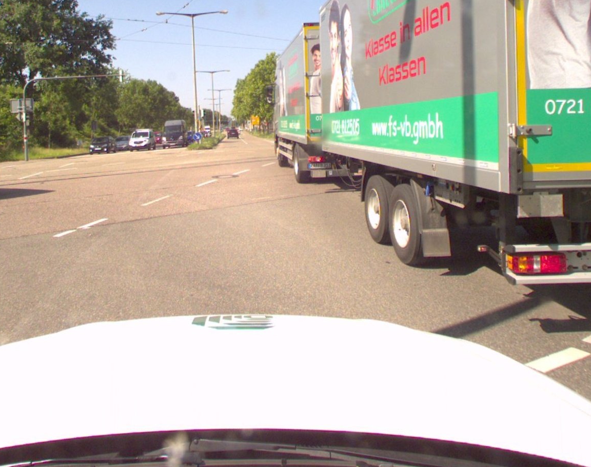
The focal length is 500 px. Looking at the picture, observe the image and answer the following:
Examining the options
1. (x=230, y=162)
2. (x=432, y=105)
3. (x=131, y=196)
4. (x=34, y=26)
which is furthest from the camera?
(x=34, y=26)

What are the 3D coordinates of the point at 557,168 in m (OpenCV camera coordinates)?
(1.51, -0.40, 3.14)

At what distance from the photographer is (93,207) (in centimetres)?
1000

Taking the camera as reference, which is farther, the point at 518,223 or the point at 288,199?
the point at 288,199

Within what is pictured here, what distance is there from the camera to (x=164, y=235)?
7.24 m

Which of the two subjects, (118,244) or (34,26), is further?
(34,26)

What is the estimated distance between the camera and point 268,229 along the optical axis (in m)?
7.61

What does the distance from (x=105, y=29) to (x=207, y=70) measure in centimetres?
2315

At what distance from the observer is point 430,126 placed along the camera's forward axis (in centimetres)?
442

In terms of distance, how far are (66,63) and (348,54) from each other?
43666 millimetres

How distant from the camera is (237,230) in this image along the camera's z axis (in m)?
7.50

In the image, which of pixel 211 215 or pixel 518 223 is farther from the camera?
pixel 211 215

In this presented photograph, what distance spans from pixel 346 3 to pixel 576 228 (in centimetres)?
401

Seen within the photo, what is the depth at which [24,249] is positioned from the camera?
21.8 ft

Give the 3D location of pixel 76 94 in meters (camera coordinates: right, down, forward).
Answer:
(-20.21, -12.36, 42.30)

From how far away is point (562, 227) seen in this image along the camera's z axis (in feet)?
19.3

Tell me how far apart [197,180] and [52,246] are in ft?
25.3

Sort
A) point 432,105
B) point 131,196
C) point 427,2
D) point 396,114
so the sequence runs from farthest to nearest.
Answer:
1. point 131,196
2. point 396,114
3. point 432,105
4. point 427,2

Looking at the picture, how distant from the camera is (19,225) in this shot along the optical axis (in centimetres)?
819

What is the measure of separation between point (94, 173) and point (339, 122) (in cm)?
1276

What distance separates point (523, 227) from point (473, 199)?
34.2 inches

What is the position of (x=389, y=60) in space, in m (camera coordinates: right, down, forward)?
(1.00, -1.82, 5.28)

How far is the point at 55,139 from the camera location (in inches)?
2028
